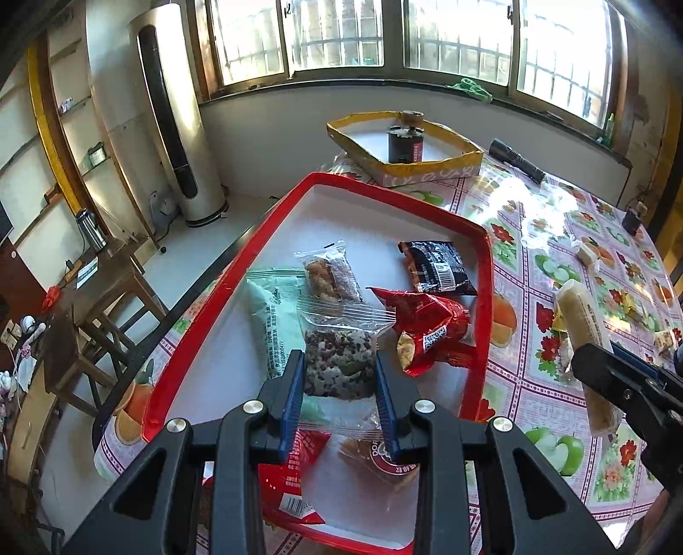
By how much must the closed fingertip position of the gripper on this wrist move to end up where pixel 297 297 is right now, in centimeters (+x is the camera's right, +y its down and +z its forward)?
(-3.2, -2.8, 7.2)

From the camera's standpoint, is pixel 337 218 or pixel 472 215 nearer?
pixel 337 218

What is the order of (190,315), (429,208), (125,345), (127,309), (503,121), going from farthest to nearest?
(127,309) > (125,345) > (503,121) > (429,208) > (190,315)

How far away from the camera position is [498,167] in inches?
16.87

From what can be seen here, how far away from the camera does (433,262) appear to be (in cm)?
21.5

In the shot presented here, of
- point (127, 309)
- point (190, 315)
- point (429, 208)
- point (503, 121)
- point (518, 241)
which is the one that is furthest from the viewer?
point (127, 309)

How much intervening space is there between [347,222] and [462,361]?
0.563ft

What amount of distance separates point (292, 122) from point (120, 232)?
1412 mm

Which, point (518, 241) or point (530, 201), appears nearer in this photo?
point (518, 241)

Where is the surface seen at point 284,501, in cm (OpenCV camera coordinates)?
(-2.7, 10.5, 9.7)

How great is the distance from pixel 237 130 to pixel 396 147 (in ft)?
5.254

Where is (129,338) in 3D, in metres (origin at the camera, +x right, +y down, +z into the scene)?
(-1.122, 0.267, 1.062)

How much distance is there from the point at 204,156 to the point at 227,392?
1.842 m

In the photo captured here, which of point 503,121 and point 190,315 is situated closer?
point 190,315

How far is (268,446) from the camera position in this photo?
65mm

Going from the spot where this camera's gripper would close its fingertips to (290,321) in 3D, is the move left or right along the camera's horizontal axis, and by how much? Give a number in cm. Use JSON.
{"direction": "left", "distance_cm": 3.4}

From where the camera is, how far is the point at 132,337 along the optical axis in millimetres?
1111

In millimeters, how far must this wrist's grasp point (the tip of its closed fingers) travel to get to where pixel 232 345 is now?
95

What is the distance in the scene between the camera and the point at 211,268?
307mm

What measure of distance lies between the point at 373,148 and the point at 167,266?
5.319ft

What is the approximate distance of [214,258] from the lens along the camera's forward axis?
59.46 inches

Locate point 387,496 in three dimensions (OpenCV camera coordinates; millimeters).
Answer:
(32, 137, 132)

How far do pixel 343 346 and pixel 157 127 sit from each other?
185.9 cm

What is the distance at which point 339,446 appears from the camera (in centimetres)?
15.4

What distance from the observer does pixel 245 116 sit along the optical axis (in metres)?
1.369

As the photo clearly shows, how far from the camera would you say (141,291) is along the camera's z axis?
2.814ft

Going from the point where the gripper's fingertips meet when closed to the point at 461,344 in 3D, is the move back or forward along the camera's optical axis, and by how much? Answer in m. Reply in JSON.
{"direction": "forward", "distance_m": 0.029}
